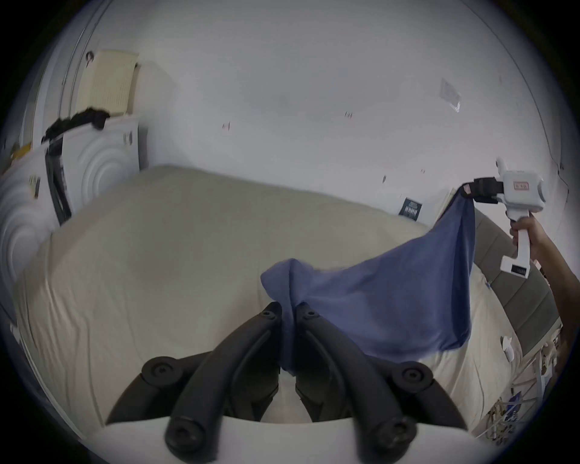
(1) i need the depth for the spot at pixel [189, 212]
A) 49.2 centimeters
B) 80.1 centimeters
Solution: A
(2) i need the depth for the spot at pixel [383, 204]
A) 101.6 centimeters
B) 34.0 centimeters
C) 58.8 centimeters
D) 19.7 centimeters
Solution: A
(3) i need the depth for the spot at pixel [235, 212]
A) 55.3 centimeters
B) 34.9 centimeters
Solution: A
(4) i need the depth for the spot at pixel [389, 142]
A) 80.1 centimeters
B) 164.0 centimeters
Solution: A
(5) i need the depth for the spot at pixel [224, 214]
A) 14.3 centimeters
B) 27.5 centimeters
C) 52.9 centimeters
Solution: C
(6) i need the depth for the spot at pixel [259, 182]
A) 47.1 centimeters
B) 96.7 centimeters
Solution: B
